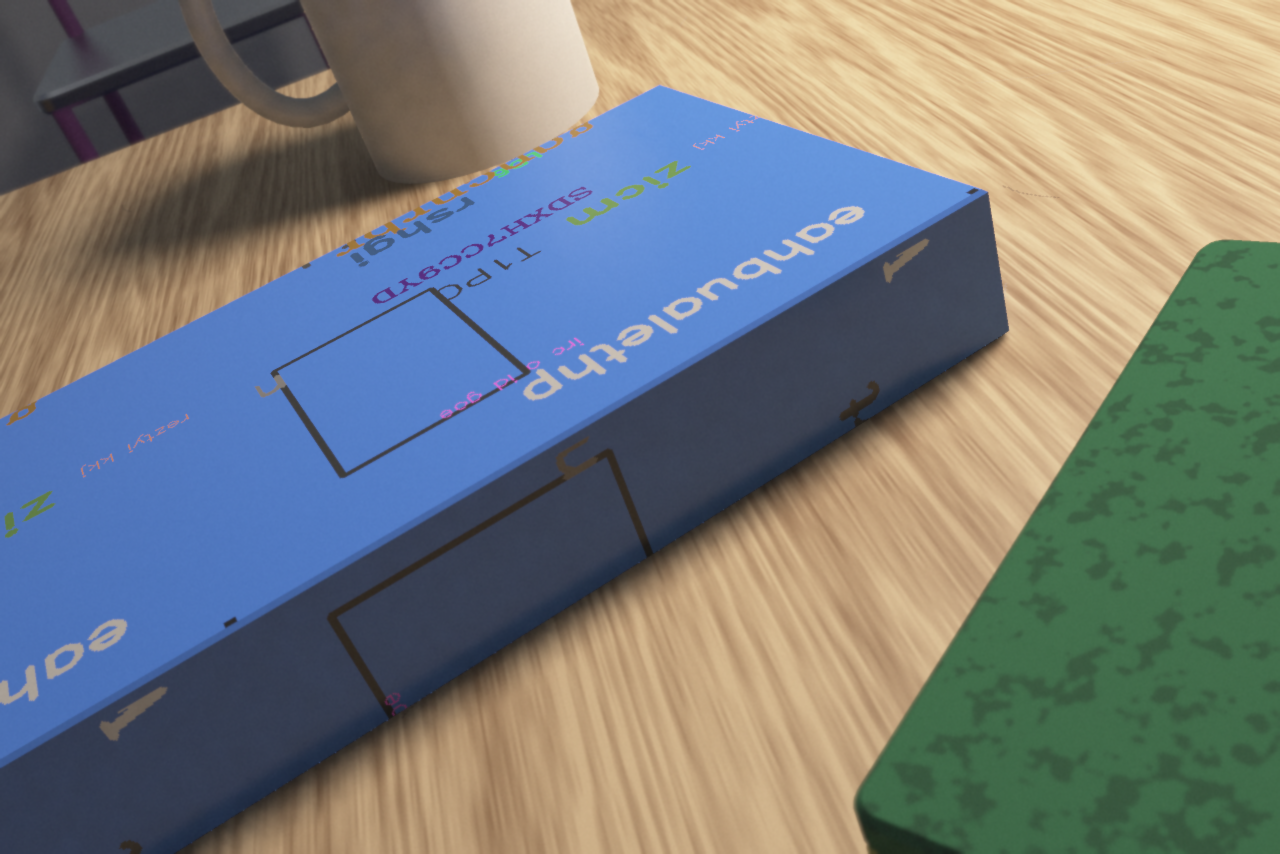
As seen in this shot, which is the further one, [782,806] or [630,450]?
[630,450]

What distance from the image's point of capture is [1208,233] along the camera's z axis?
246 millimetres

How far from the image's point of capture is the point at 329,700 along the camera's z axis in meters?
0.195

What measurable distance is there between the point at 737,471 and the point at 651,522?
1.9 cm

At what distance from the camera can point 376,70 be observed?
384 millimetres

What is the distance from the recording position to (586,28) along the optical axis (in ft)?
1.623

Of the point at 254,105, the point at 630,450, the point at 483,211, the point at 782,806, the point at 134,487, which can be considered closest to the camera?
the point at 782,806

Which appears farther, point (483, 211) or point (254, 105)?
point (254, 105)

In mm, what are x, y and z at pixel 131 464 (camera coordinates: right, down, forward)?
(-98, 7, 235)

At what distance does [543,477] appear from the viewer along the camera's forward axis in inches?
7.82

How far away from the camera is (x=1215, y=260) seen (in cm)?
17.7

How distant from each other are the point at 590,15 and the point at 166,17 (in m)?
1.630

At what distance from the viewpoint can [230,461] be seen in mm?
224

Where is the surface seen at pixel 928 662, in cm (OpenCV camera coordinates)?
(4.3, 3.5, 17.9)

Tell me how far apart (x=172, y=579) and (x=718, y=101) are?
0.816 ft

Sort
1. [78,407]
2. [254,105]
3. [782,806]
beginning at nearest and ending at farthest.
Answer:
1. [782,806]
2. [78,407]
3. [254,105]

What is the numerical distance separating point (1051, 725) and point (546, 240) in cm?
16.7

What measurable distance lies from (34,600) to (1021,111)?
0.837ft

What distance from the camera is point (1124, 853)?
0.109 metres

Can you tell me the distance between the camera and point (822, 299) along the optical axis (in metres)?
0.212

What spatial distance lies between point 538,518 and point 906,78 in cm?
21.5

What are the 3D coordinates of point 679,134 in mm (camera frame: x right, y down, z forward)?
(9, -69, 286)
